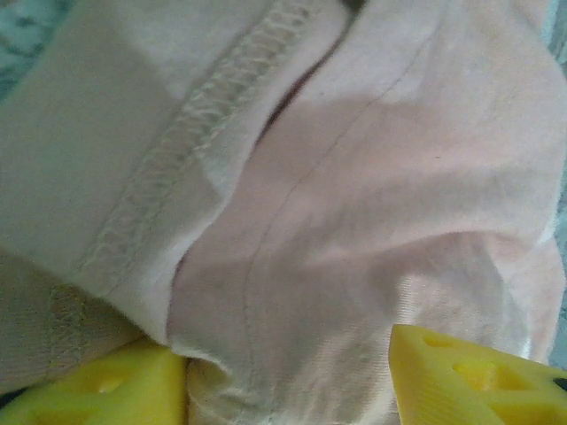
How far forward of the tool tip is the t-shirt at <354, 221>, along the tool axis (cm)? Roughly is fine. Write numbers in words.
Two centimetres.

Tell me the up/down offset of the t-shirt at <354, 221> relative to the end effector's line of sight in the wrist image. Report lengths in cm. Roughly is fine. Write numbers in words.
Up three centimetres.

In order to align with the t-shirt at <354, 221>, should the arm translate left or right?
Right.

